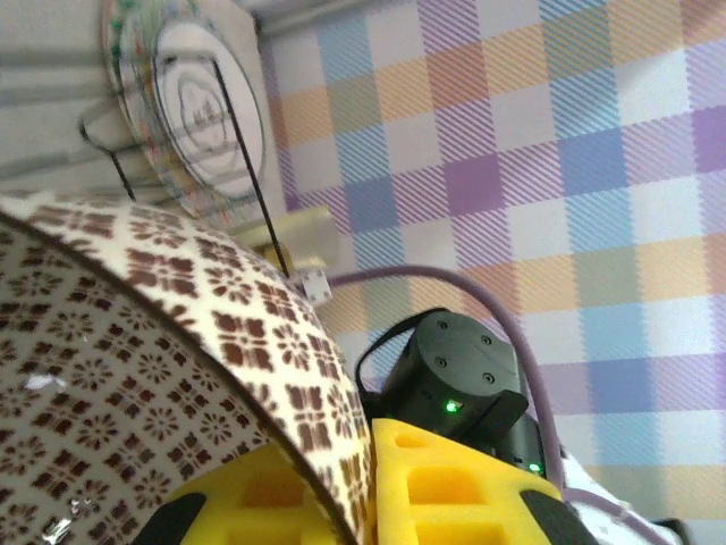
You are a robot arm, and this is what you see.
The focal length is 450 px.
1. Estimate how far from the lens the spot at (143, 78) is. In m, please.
0.425
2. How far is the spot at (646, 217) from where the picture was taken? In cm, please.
65.5
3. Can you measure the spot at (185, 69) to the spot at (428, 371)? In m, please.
0.442
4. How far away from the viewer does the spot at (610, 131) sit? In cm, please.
65.4
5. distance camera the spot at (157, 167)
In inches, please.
17.0
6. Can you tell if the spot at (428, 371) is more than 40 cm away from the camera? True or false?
False
